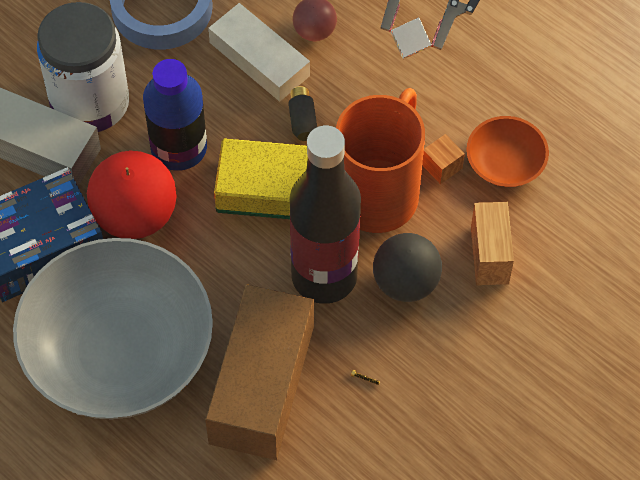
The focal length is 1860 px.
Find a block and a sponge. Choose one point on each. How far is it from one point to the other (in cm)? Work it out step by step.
Block: at (492, 243), depth ≈ 164.3 cm
Sponge: at (257, 177), depth ≈ 168.4 cm
Offset across the image ≈ 21.8 cm
Depth offset = 168.4 − 164.3 = 4.1 cm
Distance = √(offset across the image² + depth offset²) = √(21.8² + 4.1²) = 22.2 cm
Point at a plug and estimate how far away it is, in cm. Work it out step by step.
Pixel: (302, 112)
Edges: (290, 115), (314, 111)
Span in pixels = √((314 − 290)² + (115 − 111)²) = 24 px
Physical span ≈ 2.3 cm
Depth = focal length × physical span / span in pixels = 1860 × 2.3 / 24 = 178.2 cm
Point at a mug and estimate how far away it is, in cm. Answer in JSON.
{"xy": [384, 145], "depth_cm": 170.6}
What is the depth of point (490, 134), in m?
1.738
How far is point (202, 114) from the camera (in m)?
1.682
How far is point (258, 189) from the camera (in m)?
1.678
